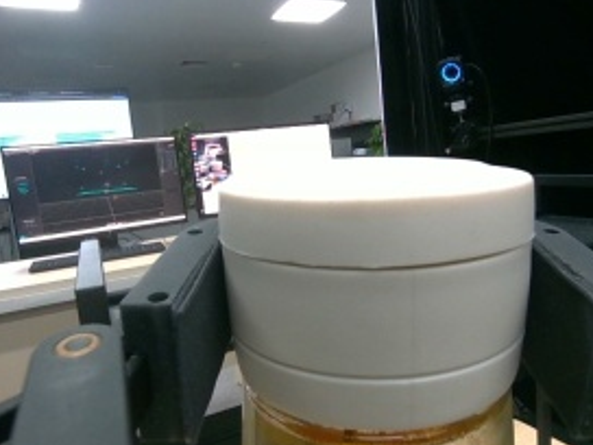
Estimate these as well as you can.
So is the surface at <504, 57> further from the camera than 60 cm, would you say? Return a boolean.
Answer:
true
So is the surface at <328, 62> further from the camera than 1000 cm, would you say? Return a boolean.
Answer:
false
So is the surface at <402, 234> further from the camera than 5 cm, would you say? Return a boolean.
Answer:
true
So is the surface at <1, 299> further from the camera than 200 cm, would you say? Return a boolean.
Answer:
false
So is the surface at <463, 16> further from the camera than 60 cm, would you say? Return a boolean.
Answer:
true
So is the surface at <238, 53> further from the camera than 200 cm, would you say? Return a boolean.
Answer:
true
